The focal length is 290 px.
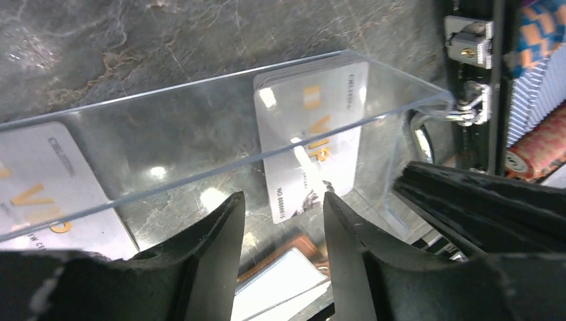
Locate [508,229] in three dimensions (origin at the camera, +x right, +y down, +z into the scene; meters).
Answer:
(0.047, 0.014, 0.061)

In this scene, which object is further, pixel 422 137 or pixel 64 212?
pixel 422 137

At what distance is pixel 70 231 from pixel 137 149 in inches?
2.10

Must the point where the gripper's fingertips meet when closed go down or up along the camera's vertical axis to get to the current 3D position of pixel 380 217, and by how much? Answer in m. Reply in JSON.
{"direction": "down", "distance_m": 0.033}

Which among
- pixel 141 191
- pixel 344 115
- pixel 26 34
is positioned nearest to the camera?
pixel 26 34

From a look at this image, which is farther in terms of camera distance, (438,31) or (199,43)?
(438,31)

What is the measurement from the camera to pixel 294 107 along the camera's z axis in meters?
0.150

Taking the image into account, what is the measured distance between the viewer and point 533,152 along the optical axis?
0.242 metres

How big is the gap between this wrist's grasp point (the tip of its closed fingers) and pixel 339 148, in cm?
5.7

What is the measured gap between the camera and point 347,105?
0.530 ft

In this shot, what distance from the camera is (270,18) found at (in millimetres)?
124

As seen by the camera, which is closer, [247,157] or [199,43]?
[199,43]

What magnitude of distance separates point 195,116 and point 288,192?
0.080 m

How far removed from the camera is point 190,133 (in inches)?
5.40

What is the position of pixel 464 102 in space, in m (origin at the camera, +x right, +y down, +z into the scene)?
(0.104, -0.035, 0.170)

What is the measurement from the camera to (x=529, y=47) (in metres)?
0.142

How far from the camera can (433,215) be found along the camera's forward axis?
76 mm

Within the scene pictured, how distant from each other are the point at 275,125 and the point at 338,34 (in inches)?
2.16

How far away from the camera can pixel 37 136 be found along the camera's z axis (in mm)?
110

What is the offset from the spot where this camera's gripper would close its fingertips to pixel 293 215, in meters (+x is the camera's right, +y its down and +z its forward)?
(0.006, 0.020, 0.055)

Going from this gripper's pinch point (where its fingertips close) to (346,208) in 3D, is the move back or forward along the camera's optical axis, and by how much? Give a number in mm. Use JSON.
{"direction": "back", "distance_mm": 33}

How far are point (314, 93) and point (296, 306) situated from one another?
0.723 feet

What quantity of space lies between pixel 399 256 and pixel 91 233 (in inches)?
5.66

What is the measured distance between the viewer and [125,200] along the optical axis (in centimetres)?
13.6

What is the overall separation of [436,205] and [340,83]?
0.094 m

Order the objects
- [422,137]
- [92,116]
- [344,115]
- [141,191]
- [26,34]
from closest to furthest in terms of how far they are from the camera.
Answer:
[26,34] → [92,116] → [141,191] → [344,115] → [422,137]

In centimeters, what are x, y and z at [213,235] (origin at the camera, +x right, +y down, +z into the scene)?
(-2.2, 2.2, 8.8)
